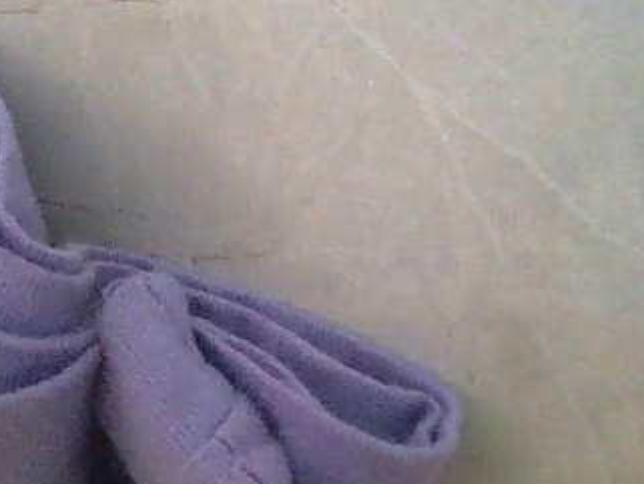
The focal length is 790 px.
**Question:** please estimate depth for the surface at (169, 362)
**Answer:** The surface at (169, 362) has a depth from the camera of 0.074 metres.

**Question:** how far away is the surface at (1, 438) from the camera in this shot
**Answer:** The surface at (1, 438) appears at a camera distance of 0.068 metres.

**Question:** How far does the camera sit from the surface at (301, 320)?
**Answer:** The surface at (301, 320) sits 0.086 metres from the camera.

